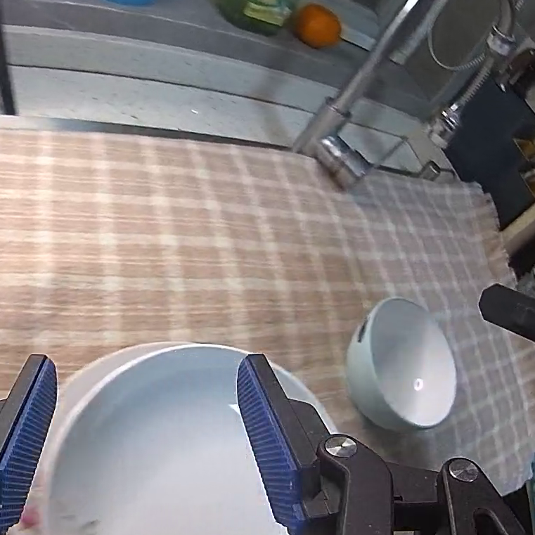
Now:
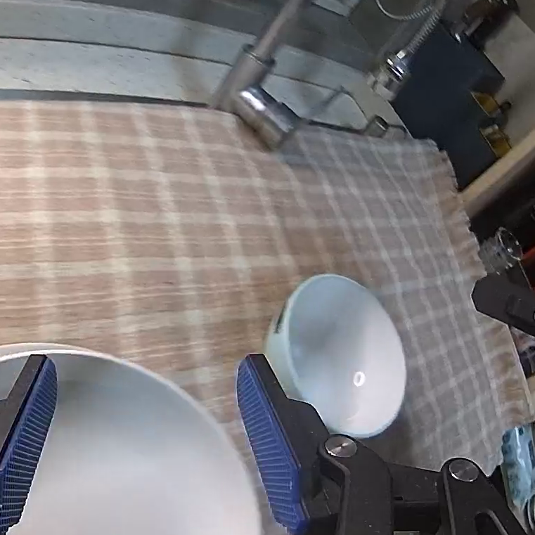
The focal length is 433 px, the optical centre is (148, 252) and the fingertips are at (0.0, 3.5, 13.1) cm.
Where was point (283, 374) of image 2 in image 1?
[366, 378]
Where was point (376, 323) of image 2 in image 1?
[435, 340]
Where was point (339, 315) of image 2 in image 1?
[407, 332]
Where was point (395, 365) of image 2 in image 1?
[449, 376]
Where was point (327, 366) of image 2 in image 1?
[391, 373]
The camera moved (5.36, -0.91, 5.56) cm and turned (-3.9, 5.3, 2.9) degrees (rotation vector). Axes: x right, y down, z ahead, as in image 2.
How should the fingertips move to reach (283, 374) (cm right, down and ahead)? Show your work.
In image 1: (366, 378)
Lens distortion: too large to triangulate
Estimated depth: about 22.8 cm
Right of the camera: about 7.6 cm
Down from the camera: about 6.9 cm
Offset = (right, down, depth) - fingertips = (7.6, 6.9, 22.8) - (0.0, 3.5, 13.1) = (7.6, 3.4, 9.7) cm
If I closed now, would that point be between the fingertips? no
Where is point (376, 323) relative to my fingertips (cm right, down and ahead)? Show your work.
In image 1: (435, 340)
Lens distortion: too large to triangulate
Estimated depth: about 27.2 cm
Right of the camera: about 16.1 cm
Down from the camera: about 5.0 cm
Offset = (right, down, depth) - fingertips = (16.1, 5.0, 27.2) - (0.0, 3.5, 13.1) = (16.1, 1.5, 14.1) cm
If I closed now, would that point be between the fingertips? no
